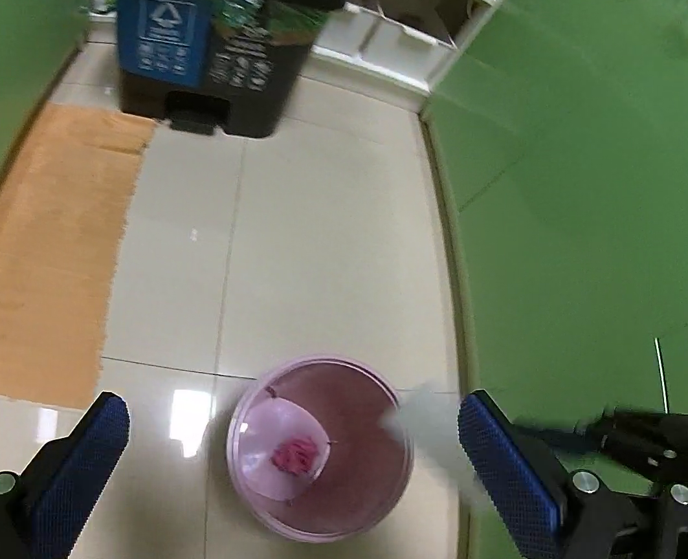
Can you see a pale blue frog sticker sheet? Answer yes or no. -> no
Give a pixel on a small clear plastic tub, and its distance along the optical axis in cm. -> small clear plastic tub not visible
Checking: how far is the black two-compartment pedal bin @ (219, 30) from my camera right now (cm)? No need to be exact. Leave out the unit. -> 53
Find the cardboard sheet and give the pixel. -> (52, 251)
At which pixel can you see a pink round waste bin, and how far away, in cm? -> (322, 451), 56 centimeters
